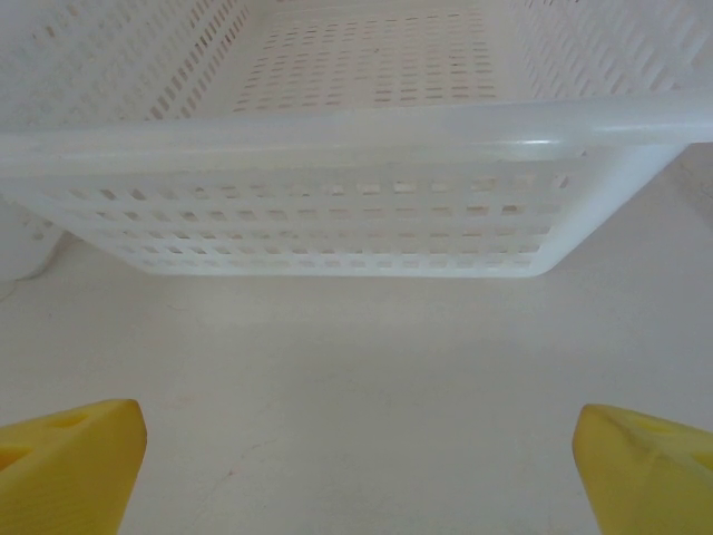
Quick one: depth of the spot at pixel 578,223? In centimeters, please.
13.3

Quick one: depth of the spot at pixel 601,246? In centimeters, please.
18.9

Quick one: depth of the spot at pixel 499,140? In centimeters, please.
8.6

